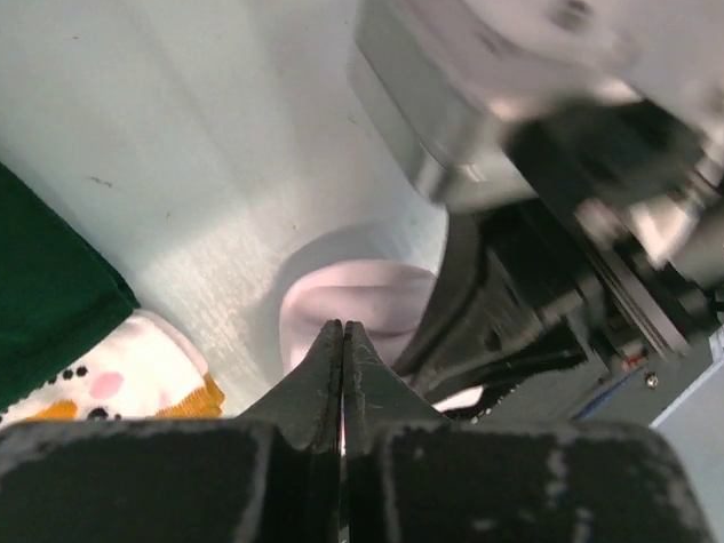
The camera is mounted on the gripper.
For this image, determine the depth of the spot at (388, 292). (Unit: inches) Approximately 8.8 in.
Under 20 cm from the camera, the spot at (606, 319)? Yes.
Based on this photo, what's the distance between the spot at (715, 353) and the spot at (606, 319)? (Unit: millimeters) 328 mm
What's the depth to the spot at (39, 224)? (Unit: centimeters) Approximately 15.1 cm.
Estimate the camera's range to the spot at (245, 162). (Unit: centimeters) The spot at (245, 162) sits about 19.4 cm away.
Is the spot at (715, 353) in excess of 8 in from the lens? Yes.
